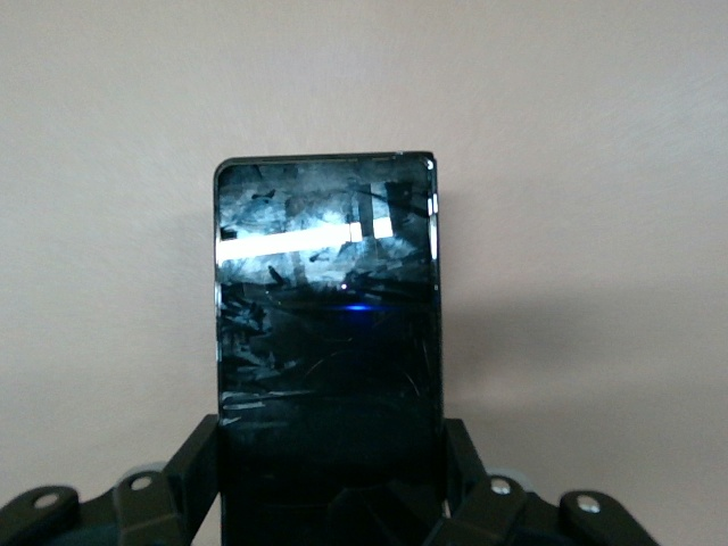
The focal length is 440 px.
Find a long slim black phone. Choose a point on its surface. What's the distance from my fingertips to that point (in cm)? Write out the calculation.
Where the fingertips would meet: pixel (337, 435), depth ≈ 16.4 cm
Long slim black phone: pixel (327, 270), depth ≈ 14.0 cm
Forward = object depth - fingertip depth = 14.0 - 16.4 = -2.4 cm
Right of the fingertips ≈ -0.2 cm
Down from the fingertips ≈ -6.1 cm
Distance = √(forward² + right² + down²) = √((-2.4)² + (-0.2)² + (-6.1)²) = 6.6 cm
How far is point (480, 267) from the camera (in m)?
0.185
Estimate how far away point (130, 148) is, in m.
0.182
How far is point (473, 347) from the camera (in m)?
0.186
